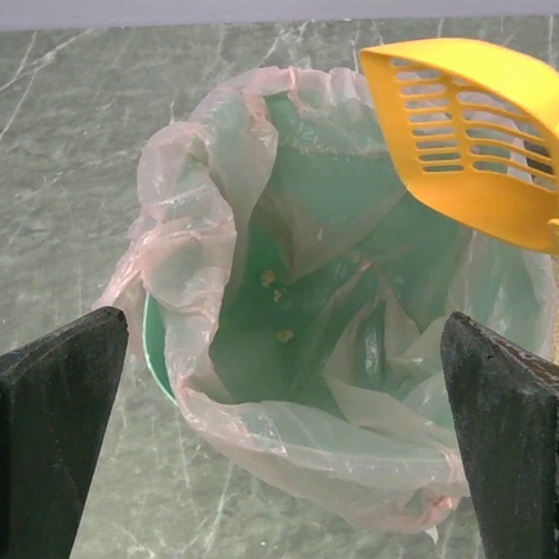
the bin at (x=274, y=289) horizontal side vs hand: left
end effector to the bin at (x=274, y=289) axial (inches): 9
